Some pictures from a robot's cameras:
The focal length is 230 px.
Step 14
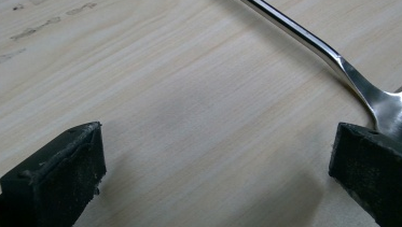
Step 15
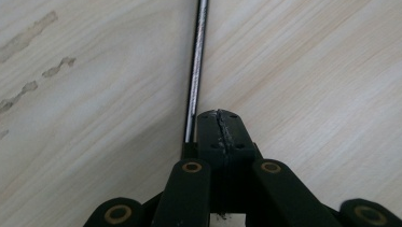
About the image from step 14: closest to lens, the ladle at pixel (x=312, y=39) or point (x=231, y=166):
point (x=231, y=166)
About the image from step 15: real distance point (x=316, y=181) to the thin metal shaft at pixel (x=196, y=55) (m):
0.09
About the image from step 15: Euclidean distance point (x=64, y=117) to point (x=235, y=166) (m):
0.10
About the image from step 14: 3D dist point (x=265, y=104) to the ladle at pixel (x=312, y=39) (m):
0.05
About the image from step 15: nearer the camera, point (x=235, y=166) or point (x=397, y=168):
point (x=235, y=166)
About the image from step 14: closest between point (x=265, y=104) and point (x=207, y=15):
point (x=265, y=104)
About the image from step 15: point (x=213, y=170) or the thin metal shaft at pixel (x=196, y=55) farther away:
thin metal shaft at pixel (x=196, y=55)
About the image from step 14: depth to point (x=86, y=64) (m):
0.13
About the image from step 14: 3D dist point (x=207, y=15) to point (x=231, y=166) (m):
0.09
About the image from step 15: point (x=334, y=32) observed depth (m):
0.13
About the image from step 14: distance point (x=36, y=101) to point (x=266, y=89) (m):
0.12
